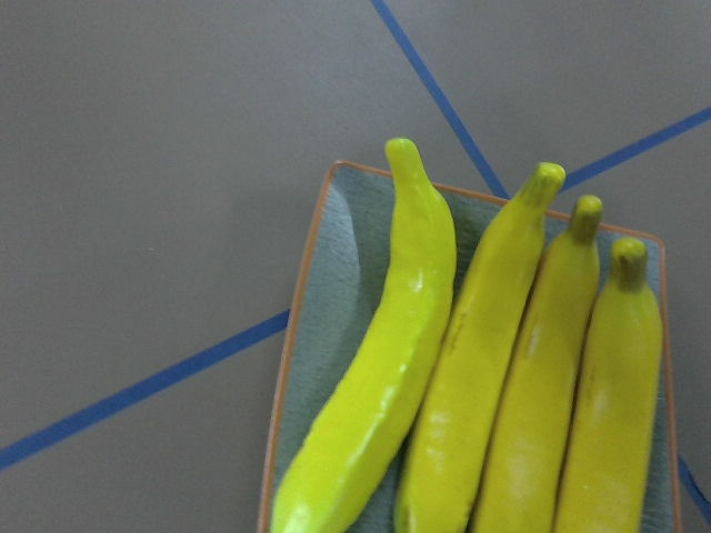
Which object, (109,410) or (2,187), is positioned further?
(2,187)

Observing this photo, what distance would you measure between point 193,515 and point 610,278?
0.853 feet

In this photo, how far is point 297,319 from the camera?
0.894 ft

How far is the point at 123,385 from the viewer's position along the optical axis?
0.949 feet

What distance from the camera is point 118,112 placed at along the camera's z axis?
0.339 meters

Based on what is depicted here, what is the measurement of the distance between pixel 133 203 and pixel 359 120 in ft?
0.538

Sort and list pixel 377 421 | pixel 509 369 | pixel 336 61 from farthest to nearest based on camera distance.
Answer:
1. pixel 336 61
2. pixel 509 369
3. pixel 377 421

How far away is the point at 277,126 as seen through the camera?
35.8 centimetres

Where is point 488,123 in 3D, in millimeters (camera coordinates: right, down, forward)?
(101, -110, 393)

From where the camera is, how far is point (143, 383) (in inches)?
11.43

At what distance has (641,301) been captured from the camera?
0.894 feet

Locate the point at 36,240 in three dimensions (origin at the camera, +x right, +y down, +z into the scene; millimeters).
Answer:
(-189, -17, 304)

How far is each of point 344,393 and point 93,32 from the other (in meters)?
0.301

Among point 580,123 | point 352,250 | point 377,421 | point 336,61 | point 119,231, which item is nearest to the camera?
point 377,421

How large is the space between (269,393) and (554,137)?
0.945 feet

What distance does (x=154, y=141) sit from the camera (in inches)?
13.28

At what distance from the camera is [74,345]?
0.954ft

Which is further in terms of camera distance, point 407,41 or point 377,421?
point 407,41

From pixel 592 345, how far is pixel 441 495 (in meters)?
0.110

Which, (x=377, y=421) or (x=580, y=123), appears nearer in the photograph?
(x=377, y=421)

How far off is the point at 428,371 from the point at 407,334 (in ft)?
0.071

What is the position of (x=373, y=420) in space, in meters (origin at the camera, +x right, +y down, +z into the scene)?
(0.009, 0.071, 0.242)

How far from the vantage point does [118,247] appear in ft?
1.023
